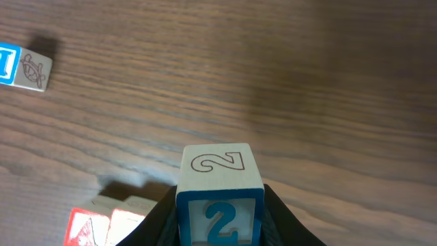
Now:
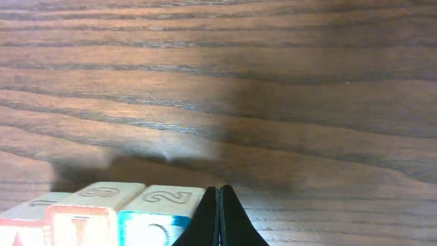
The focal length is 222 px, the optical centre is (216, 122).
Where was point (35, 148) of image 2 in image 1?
[87, 165]
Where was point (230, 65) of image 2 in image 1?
[222, 136]
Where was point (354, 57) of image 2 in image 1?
[289, 144]
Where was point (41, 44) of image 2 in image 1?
[106, 100]
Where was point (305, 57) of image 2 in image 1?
[264, 139]
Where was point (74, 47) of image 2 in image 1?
[128, 106]
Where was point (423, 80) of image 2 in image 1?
[322, 162]
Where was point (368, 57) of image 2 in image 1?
[296, 145]
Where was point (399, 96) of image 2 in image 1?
[309, 169]
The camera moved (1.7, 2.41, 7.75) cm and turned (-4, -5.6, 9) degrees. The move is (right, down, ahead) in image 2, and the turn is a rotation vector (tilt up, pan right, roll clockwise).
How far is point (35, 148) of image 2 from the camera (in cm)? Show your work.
In image 1: (87, 165)
Lens distortion: small
Without the rotation = (87, 165) rotated by (4, 5.6, -9) degrees = (122, 164)
Parallax in x = 122 - 35 = 87 px
Pixels from centre = 122 - 216 = -94 px
Depth = (focal length * move right - pixels from centre * move ahead) / parallax = (222 * 1.7 - (-94) * 7.75) / 87 = (377.4 - (-728.5)) / 87 = 1105.9 / 87 = 12.7 cm
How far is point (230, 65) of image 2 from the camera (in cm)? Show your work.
In image 1: (222, 136)
Lens distortion: small
Without the rotation = (222, 136) rotated by (4, 5.6, -9) degrees = (245, 118)
Parallax in y = 118 - 65 = 53 px
Pixels from centre = 118 - 122 = -4 px
Depth = (focal length * move down - pixels from centre * move ahead) / parallax = (222 * 2.41 - (-4) * 7.75) / 53 = (535.02 - (-31)) / 53 = 566.02 / 53 = 10.7 cm
